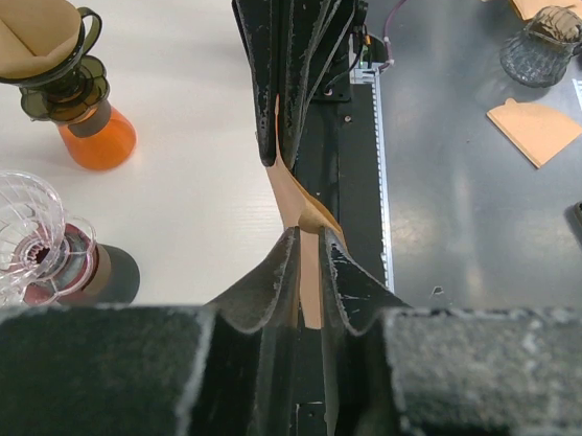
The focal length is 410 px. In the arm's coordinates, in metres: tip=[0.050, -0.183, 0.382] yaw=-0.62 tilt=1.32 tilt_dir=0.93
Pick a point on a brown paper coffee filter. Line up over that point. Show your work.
Brown paper coffee filter: pixel (27, 28)
Where the gripper would land: (307, 236)
Error right in the image ~ -0.269 m
Error up in the image ~ 0.269 m
Image right, in the arm's axes = (cos(yaw), sin(yaw)) = (cos(-0.62), sin(-0.62)) = (0.814, -0.581)
Image up, in the arm's axes = (-sin(yaw), cos(yaw)) = (0.581, 0.814)
Move = error right * image right + error up * image up = -0.269 * (0.814, -0.581) + 0.269 * (0.581, 0.814) = (-0.063, 0.375) m
Target = tip + move = (0.050, -0.183) + (-0.063, 0.375) = (-0.013, 0.192) m
Length of the move = sqrt((-0.063)**2 + 0.375**2) = 0.380 m
Lined up already (within 0.02 m)? 0.380 >= 0.02, so no
